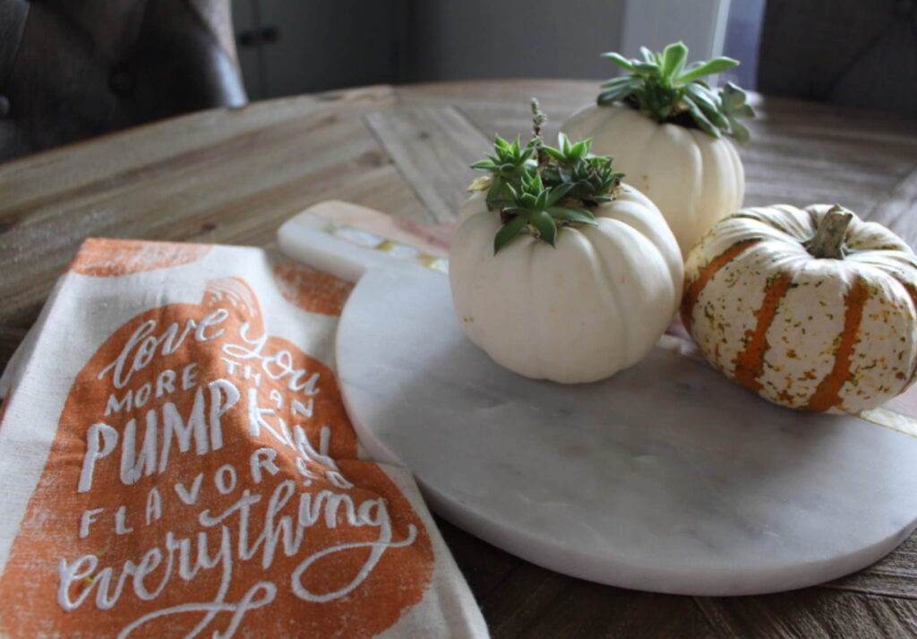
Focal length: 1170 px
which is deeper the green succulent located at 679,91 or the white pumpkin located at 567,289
The green succulent, by depth.
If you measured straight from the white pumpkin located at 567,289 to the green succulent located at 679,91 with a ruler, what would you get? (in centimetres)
It's about 14.6 cm.
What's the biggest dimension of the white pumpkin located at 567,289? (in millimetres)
around 102 mm
